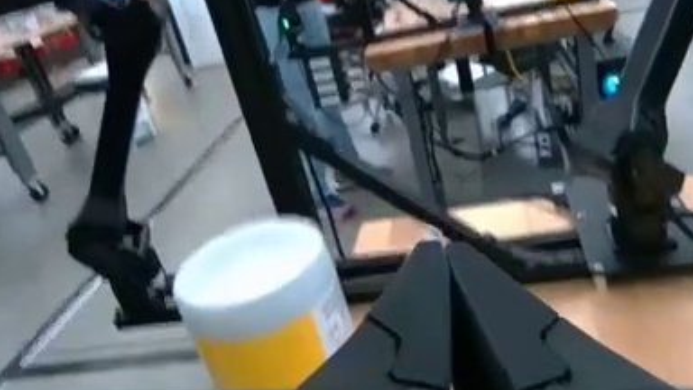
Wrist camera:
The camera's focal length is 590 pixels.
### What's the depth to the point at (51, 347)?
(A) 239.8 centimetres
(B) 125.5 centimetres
A

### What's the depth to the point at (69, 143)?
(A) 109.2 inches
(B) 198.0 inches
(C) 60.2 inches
B

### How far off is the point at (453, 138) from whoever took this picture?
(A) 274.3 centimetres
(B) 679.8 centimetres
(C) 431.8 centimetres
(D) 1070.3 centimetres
A

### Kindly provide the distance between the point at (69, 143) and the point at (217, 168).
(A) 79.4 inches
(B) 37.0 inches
A

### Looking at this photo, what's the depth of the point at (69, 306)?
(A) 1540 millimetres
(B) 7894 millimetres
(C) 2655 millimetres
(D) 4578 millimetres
C

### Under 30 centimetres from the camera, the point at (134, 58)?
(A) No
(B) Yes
A

